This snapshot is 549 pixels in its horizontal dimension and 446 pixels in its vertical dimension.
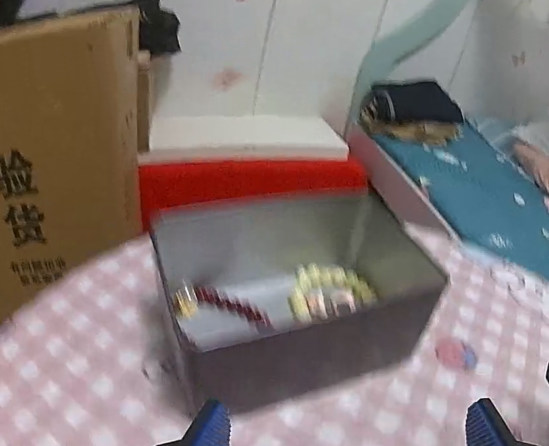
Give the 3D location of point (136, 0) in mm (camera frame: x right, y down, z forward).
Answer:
(-402, -624, 959)

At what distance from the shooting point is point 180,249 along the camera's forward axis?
0.789 feet

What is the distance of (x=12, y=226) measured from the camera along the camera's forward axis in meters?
0.767

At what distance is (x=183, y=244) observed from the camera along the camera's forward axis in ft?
0.785

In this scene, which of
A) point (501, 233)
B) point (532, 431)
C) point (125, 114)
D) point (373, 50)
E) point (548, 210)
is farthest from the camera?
point (373, 50)

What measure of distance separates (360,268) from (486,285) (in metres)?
0.121

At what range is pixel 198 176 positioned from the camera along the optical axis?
1.217 metres

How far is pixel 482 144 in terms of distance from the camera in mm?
1527

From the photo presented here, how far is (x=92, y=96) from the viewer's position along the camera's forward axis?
673 millimetres

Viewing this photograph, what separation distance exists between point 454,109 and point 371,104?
0.307 metres

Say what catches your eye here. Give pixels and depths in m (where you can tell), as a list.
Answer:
- cream beaded bracelet (329, 289)
- round bench (20, 440): 0.168 m
- red-and-white box (251, 157): 1.276 m
- red-and-gold strand (224, 305)
- open grey box (310, 347): 0.183 m
- cardboard carton (34, 157): 0.702 m

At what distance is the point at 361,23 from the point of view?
1.394 meters

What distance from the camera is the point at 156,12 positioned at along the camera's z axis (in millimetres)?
1024

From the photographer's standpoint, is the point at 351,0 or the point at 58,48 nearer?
the point at 58,48

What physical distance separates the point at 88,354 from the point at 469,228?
0.955 m

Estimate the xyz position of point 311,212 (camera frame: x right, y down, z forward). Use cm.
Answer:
(2.4, -0.7, 26.2)

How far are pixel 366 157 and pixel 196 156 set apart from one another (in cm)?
61.7

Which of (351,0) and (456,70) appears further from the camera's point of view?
(456,70)
